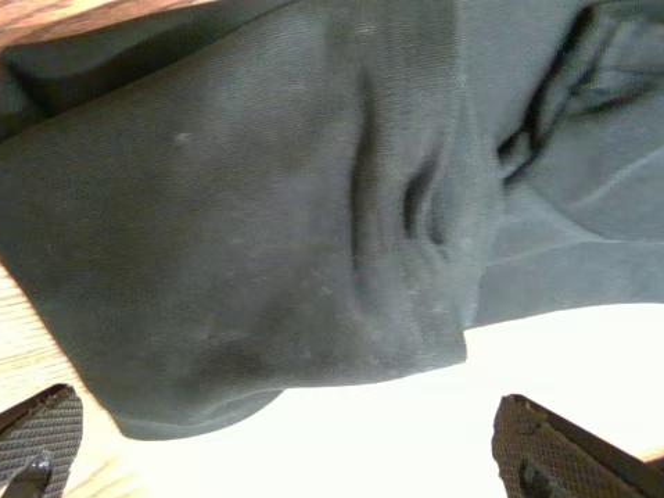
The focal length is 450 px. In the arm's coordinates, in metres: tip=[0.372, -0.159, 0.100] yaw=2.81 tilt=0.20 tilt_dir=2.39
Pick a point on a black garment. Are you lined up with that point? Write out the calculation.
Black garment: at (243, 174)
Going straight down, the gripper lands at: (243, 215)
Gap right in the picture ~ 0.001 m
Gap up in the picture ~ 0.016 m
Picture right, in the arm's axes = (cos(yaw), sin(yaw)) = (cos(2.81), sin(2.81)) = (-0.946, 0.326)
Picture up, in the arm's axes = (-sin(yaw), cos(yaw)) = (-0.326, -0.946)
Move = gap right * picture right + gap up * picture up = 0.001 * (-0.946, 0.326) + 0.016 * (-0.326, -0.946) = (-0.006, -0.015) m
Goal = tip + move = (0.372, -0.159) + (-0.006, -0.015) = (0.366, -0.174) m
Length of the move = sqrt((-0.006)**2 + (-0.015)**2) = 0.016 m
Lined up (within 0.02 m)? 0.016 < 0.02, so yes
